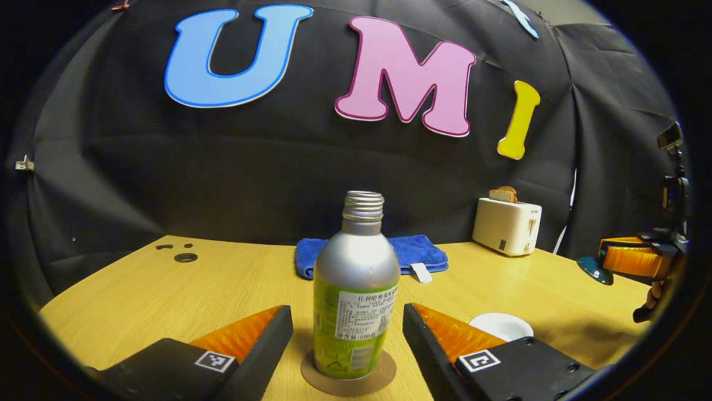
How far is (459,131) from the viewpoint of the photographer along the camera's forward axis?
0.542 m

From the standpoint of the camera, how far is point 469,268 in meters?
0.457

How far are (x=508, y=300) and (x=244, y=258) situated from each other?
0.522 m

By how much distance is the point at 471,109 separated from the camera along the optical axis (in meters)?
0.546

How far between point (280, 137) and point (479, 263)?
0.573 metres

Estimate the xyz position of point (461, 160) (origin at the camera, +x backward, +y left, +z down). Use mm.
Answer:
(-575, -288, -122)

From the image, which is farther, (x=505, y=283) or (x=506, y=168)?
(x=506, y=168)

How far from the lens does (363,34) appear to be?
0.432 metres

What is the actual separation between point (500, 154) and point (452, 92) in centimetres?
26.2

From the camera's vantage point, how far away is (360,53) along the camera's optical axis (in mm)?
447

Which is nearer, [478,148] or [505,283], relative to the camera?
[505,283]

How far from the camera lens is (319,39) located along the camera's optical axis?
41.9cm

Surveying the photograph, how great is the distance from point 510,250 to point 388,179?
15.92 inches

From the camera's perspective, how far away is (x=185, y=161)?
0.435 metres

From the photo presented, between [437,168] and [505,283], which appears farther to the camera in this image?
[437,168]

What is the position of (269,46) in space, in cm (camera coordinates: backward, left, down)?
(-38.9, 19.5, -40.4)

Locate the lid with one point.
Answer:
(596, 270)

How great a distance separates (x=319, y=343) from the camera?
161 millimetres
